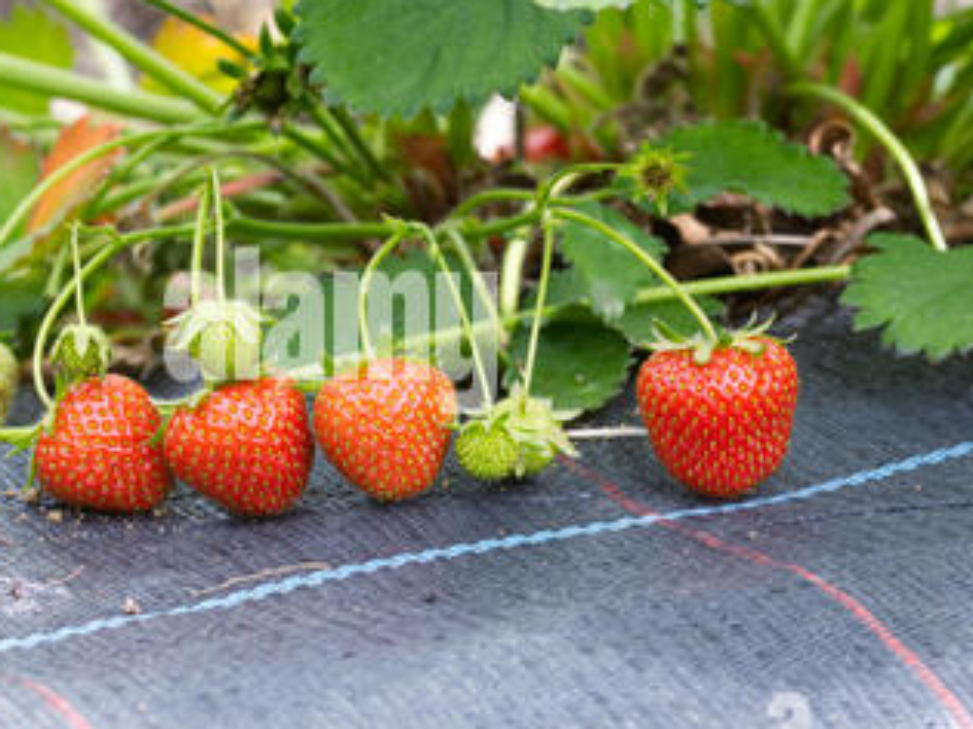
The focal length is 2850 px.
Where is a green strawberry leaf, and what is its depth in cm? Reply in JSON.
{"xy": [418, 16], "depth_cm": 63.1}
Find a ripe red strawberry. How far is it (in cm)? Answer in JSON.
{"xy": [721, 412], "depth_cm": 59.1}
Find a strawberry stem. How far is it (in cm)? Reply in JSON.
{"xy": [35, 199], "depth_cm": 66.9}
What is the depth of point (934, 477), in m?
0.620
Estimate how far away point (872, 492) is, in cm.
61.2
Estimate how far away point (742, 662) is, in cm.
53.1
